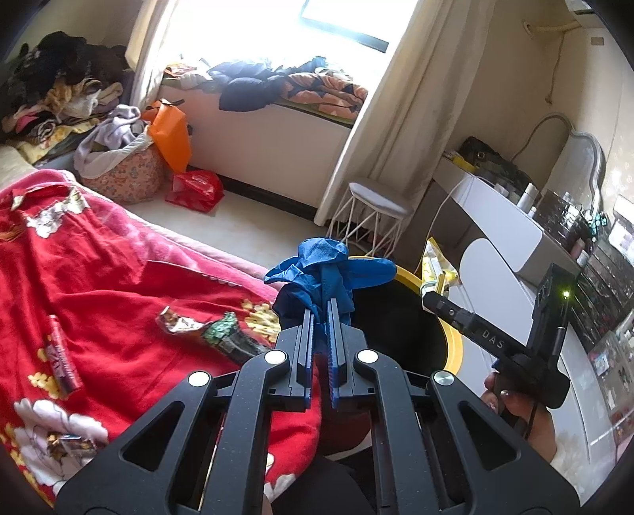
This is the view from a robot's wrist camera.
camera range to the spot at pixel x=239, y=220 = 1.36 m
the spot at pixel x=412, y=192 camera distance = 1.30 m
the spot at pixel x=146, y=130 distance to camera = 0.98 m
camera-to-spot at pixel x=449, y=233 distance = 1.40 m
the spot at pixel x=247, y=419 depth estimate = 0.05 m
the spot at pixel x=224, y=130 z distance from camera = 1.32 m
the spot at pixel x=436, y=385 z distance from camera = 0.06 m
